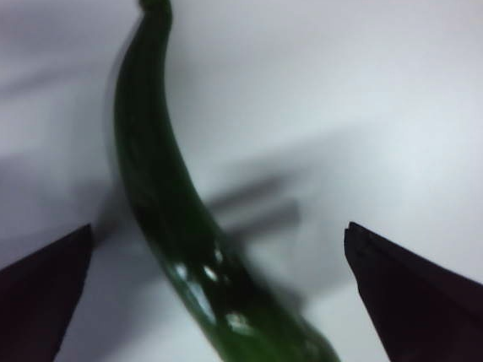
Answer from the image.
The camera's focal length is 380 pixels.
Query: lateral offset of the cucumber at (167, 194) from the end effector's fingertips. (in centimetres)
Result: left by 1.6 cm
Query: vertical distance from gripper axis to the cucumber at (167, 194) (end-effector frame), in centimetres?
Result: up by 2.0 cm
